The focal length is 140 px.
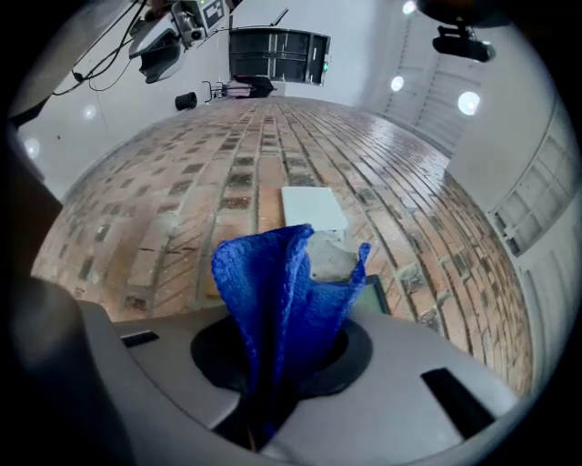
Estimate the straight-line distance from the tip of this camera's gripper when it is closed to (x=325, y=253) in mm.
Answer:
83

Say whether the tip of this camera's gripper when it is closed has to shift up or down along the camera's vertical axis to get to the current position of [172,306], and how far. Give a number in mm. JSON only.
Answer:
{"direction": "down", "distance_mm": 30}

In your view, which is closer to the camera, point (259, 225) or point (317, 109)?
point (259, 225)

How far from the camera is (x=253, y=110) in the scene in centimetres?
79.6

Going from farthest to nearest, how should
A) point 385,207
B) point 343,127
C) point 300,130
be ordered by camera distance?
point 343,127 → point 300,130 → point 385,207

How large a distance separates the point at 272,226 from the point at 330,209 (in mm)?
93

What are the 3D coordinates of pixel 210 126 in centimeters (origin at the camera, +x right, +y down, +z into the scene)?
(-38.0, -49.0, 50.4)

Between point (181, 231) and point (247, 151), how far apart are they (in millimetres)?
270

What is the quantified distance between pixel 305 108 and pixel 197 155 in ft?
4.039

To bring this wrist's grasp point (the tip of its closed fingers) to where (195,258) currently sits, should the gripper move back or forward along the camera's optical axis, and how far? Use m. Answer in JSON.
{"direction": "forward", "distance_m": 0.040}

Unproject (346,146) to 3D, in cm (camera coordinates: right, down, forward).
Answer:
(19.6, -29.6, 42.5)

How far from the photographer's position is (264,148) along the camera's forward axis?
34.4 cm

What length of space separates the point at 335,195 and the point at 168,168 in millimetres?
410

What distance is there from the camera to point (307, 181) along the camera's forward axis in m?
0.261

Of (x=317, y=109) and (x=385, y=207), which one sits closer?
(x=385, y=207)

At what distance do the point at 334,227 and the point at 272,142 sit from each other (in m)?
0.351

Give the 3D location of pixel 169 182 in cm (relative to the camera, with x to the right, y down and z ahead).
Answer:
(-26.5, -10.5, 23.4)

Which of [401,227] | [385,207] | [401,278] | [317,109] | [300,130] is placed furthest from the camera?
[317,109]

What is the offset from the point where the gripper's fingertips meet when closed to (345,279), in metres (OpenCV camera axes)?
(0.070, 0.005, 0.042)

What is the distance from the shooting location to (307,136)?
0.451 m

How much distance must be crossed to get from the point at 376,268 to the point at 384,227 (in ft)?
0.278

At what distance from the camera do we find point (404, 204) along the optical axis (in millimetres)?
257

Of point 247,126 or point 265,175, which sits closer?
point 265,175

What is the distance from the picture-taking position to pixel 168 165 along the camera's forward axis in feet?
0.921

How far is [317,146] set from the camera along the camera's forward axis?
1.276ft

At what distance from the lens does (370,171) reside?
12.87 inches

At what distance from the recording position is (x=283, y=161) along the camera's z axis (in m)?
0.305
